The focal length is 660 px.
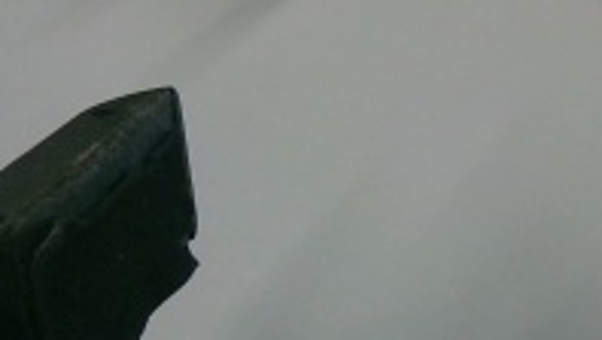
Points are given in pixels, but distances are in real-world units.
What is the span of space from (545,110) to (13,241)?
0.142 metres

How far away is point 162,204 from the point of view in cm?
9.2

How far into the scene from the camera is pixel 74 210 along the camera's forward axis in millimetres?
77

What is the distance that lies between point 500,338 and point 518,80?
8.2 cm

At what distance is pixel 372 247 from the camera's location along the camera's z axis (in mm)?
163

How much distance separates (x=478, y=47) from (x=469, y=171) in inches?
2.05

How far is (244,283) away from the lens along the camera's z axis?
0.554ft

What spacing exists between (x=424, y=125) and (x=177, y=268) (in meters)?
0.106

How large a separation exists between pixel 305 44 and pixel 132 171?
151mm

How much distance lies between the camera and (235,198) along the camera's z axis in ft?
0.624

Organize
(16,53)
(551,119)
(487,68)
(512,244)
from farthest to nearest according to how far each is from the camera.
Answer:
(16,53) > (487,68) > (551,119) > (512,244)

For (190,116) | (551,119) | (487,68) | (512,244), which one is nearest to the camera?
(512,244)

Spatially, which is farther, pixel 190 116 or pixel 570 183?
pixel 190 116

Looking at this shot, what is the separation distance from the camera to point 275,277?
16.7 cm

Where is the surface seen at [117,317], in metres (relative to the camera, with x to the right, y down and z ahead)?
(-0.021, 0.017, 0.084)

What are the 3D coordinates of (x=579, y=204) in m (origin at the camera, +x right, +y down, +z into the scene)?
(0.066, 0.009, 0.150)

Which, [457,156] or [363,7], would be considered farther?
[363,7]

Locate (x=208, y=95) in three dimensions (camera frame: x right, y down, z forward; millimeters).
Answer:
(-29, -25, 227)

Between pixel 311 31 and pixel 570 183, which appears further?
pixel 311 31

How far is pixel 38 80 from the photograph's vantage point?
0.266 meters

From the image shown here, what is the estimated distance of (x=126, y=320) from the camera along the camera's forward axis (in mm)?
86

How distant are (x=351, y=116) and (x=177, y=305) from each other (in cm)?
7.1

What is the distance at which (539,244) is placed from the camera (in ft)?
0.481
